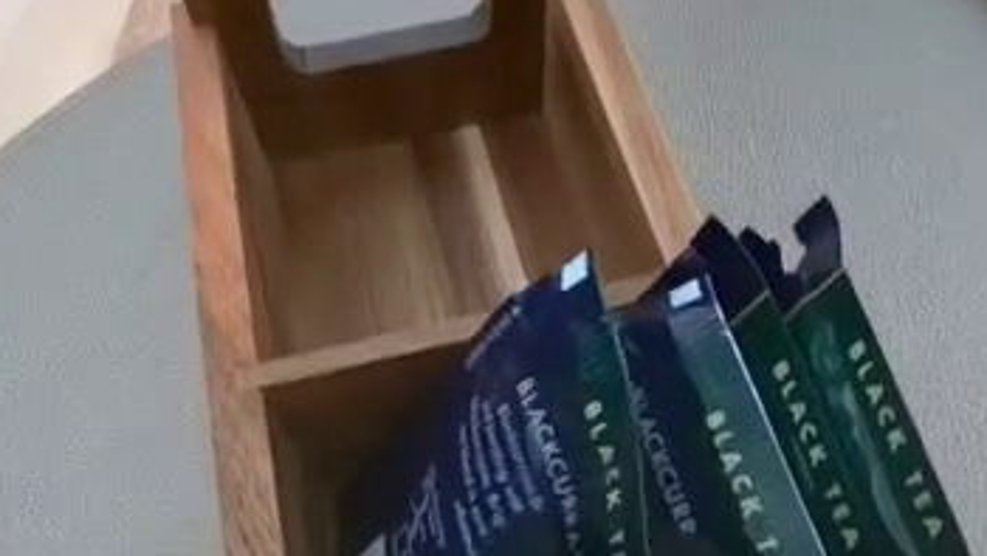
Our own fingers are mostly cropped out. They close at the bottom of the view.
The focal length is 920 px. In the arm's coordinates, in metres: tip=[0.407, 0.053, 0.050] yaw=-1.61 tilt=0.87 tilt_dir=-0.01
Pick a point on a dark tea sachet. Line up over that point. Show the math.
Dark tea sachet: at (511, 489)
Spot straight below the gripper: (597, 553)
Error right in the picture ≈ -0.010 m
Error up in the picture ≈ 0.006 m
Picture right, in the arm's axes = (cos(yaw), sin(yaw)) = (cos(-1.61), sin(-1.61)) = (-0.039, -0.999)
Picture up, in the arm's axes = (-sin(yaw), cos(yaw)) = (0.999, -0.039)
Move = error right × picture right + error up × picture up = -0.010 × (-0.039, -0.999) + 0.006 × (0.999, -0.039) = (0.006, 0.010) m
New position = tip + move = (0.407, 0.053) + (0.006, 0.010) = (0.413, 0.063) m
Length of the move = √(0.006² + 0.010²) = 0.012 m
Lined up already (within 0.02 m)? 0.012 < 0.02, so yes
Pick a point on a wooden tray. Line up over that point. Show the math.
Wooden tray: at (241, 266)
Spot straight below the gripper: (597, 553)
Error right in the picture ≈ -0.052 m
Error up in the picture ≈ 0.049 m
Picture right, in the arm's axes = (cos(yaw), sin(yaw)) = (cos(-1.61), sin(-1.61)) = (-0.039, -0.999)
Picture up, in the arm's axes = (-sin(yaw), cos(yaw)) = (0.999, -0.039)
Move = error right × picture right + error up × picture up = -0.052 × (-0.039, -0.999) + 0.049 × (0.999, -0.039) = (0.051, 0.050) m
New position = tip + move = (0.407, 0.053) + (0.051, 0.050) = (0.458, 0.103) m
Length of the move = √(0.051² + 0.050²) = 0.071 m
Lined up already (within 0.02 m)? 0.071 ≥ 0.02, so no
